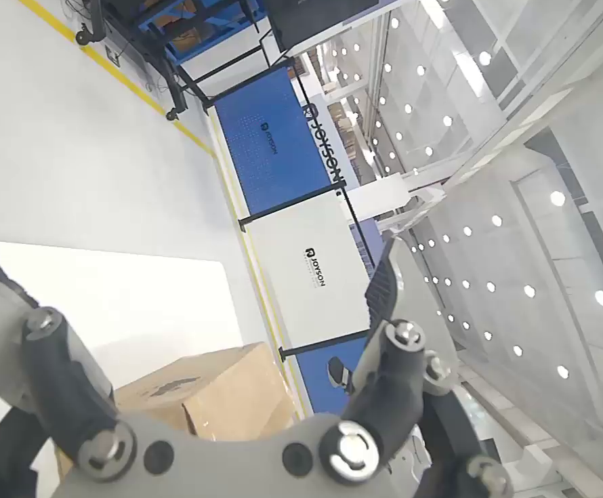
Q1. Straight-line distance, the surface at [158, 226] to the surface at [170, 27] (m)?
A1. About 1.76 m.

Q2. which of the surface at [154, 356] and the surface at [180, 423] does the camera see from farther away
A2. The surface at [154, 356].

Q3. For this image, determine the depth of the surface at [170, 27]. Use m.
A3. About 2.31 m.

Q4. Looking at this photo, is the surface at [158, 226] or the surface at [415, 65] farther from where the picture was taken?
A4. The surface at [415, 65].

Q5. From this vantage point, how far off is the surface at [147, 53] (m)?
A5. About 2.16 m.

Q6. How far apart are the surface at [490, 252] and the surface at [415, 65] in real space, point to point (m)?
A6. About 4.09 m.

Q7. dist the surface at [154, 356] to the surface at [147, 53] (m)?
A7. About 2.52 m.

